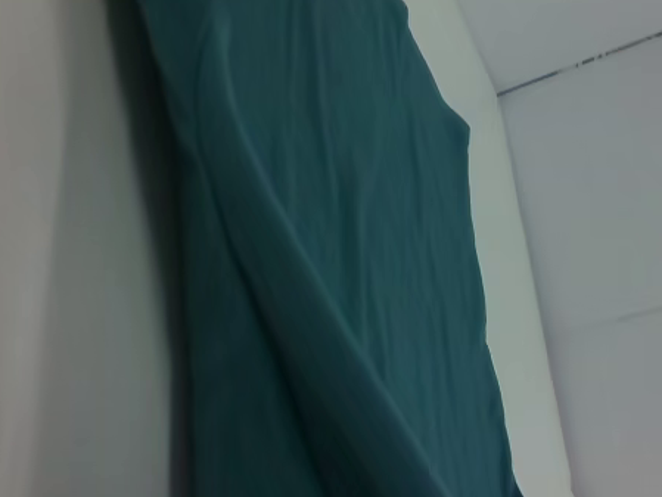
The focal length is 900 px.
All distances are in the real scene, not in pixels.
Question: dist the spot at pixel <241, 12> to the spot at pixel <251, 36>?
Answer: Around 1.2 centimetres.

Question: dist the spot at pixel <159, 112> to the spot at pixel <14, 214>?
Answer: Around 10.3 centimetres.

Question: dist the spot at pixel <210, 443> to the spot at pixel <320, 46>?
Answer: Around 31.0 centimetres.

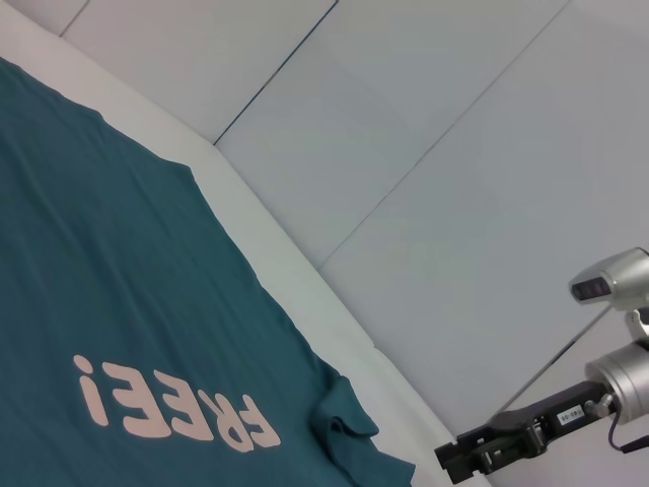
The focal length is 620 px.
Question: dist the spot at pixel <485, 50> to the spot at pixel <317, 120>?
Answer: Around 31.9 centimetres.

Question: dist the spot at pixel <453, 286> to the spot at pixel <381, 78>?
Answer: Around 41.0 centimetres.

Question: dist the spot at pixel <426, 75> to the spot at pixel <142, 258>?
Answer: Around 71.2 centimetres.

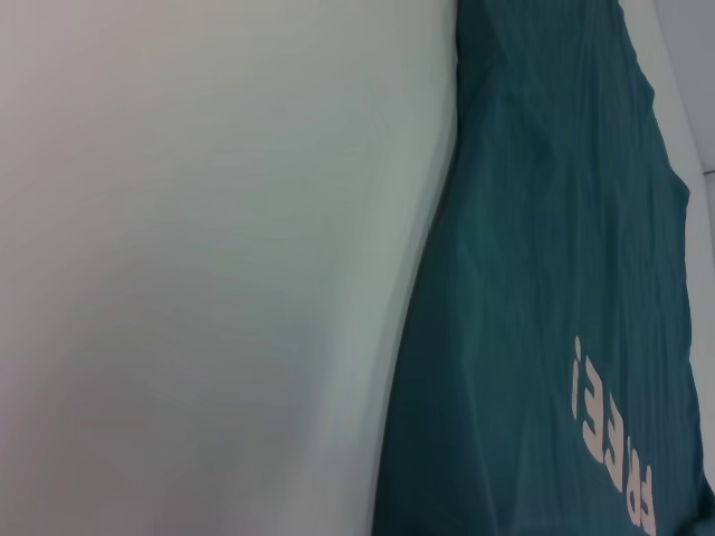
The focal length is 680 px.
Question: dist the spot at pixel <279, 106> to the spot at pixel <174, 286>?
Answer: Around 6.6 centimetres.

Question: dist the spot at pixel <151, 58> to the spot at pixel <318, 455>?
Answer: Around 10.2 centimetres.

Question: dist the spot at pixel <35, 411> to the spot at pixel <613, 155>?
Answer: Around 52.2 centimetres.

